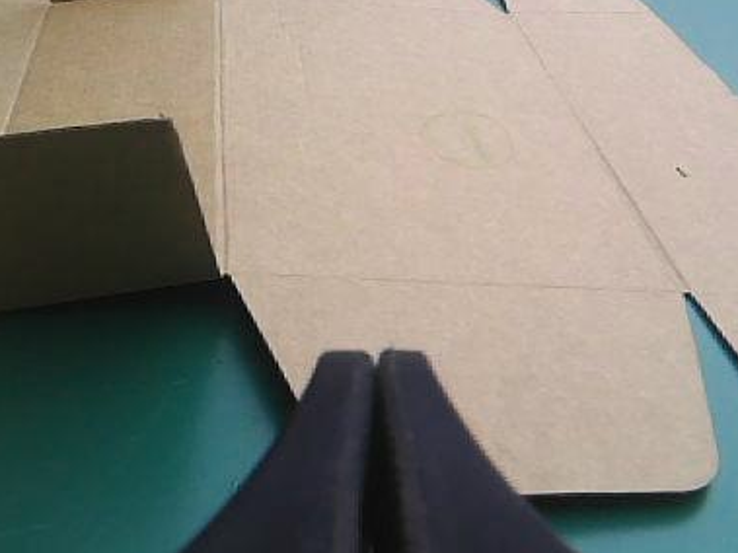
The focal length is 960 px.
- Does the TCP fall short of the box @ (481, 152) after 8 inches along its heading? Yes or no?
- yes
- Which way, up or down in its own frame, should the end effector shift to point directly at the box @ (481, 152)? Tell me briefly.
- You'd move down.
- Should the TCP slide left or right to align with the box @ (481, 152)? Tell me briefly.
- Right for the box @ (481, 152).
